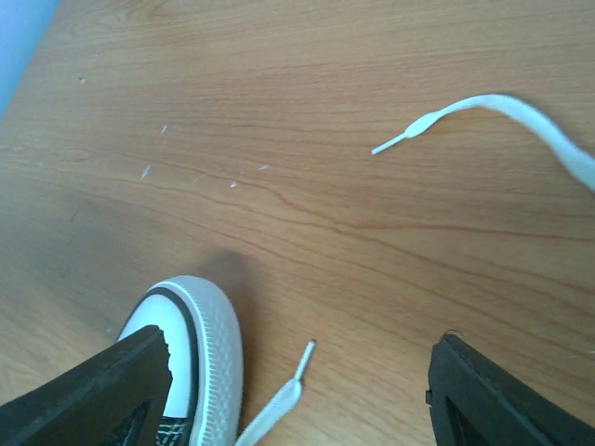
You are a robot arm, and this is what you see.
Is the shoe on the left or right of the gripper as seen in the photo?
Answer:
left
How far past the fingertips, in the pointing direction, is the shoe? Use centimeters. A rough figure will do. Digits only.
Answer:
6
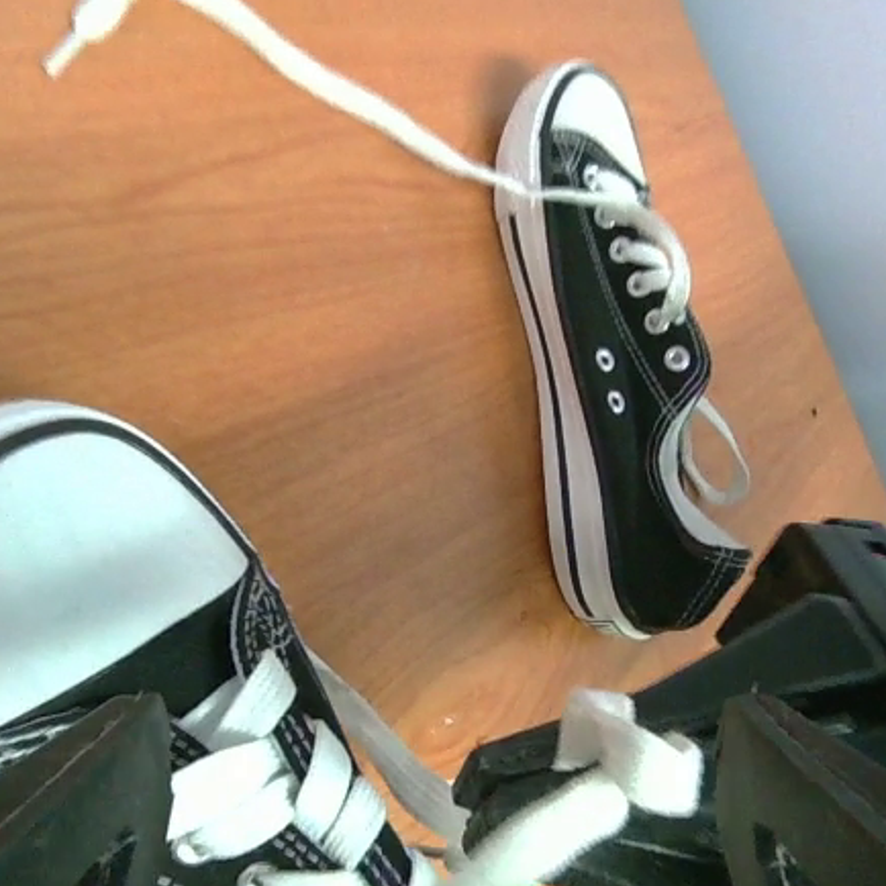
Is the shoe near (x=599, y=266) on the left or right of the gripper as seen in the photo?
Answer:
right
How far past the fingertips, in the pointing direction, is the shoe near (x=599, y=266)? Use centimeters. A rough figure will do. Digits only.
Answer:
26
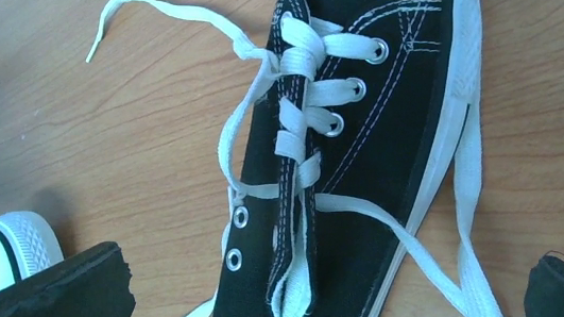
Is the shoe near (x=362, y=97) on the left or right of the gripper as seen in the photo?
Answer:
right
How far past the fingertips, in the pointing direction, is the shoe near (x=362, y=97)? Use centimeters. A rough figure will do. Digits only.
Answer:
8
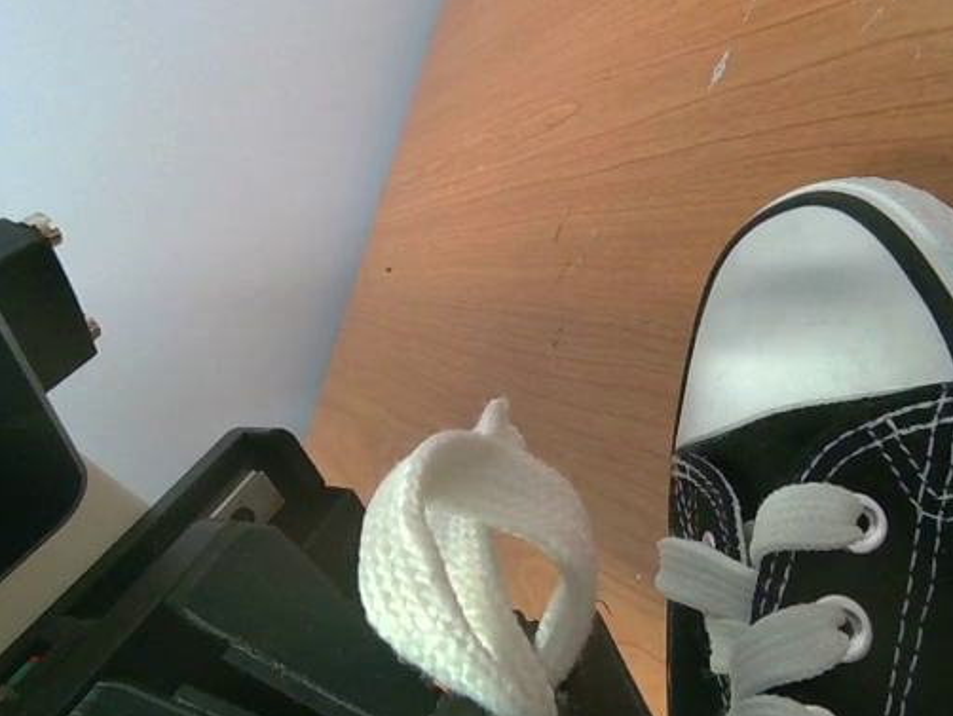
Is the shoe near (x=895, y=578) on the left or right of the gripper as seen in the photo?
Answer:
right
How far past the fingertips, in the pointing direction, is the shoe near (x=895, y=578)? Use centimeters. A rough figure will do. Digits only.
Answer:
2
